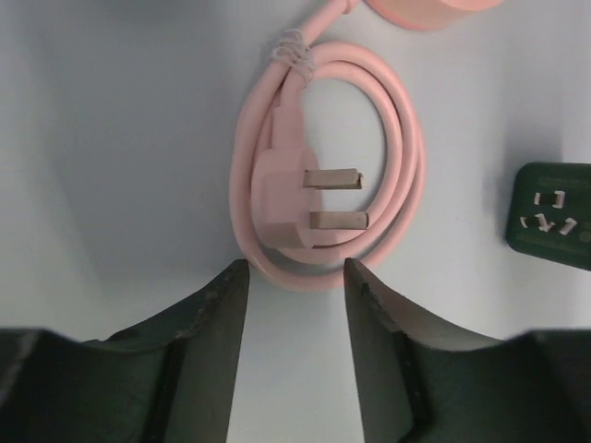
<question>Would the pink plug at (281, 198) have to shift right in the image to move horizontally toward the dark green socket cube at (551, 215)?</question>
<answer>Yes</answer>
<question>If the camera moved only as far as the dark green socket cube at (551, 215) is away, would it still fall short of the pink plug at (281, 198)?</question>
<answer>No</answer>
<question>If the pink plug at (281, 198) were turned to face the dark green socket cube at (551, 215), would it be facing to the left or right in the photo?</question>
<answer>Right</answer>
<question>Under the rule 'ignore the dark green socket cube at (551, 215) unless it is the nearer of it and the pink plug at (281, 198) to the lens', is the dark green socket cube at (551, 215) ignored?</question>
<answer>Yes</answer>
